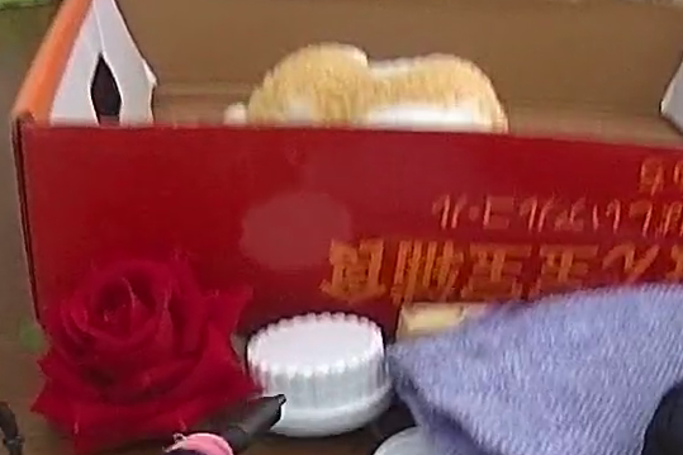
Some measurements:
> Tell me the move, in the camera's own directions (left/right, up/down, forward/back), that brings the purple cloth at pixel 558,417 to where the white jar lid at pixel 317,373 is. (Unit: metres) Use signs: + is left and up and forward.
(0.059, 0.011, 0.014)
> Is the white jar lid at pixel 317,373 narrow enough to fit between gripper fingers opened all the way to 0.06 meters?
Yes
